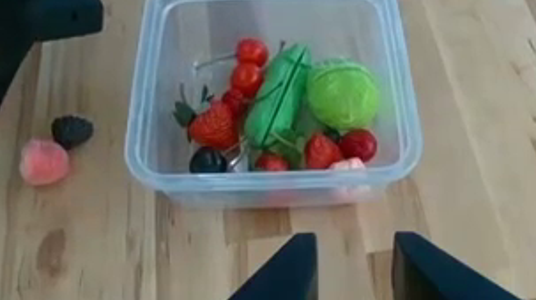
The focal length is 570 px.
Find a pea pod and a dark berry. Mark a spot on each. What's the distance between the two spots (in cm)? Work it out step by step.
Pea pod: at (271, 115), depth ≈ 37.7 cm
Dark berry: at (71, 129), depth ≈ 38.8 cm
Gap in the image plane ≈ 13.7 cm
Depth gap = 38.8 - 37.7 = 1.1 cm
Distance = √(gap in the image plane² + depth gap²) = √(13.7² + 1.1²) = 13.7 cm
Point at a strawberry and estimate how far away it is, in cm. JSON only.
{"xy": [322, 150], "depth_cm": 37.0}
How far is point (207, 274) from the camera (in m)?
0.356
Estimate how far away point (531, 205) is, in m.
0.384
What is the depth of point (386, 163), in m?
0.391
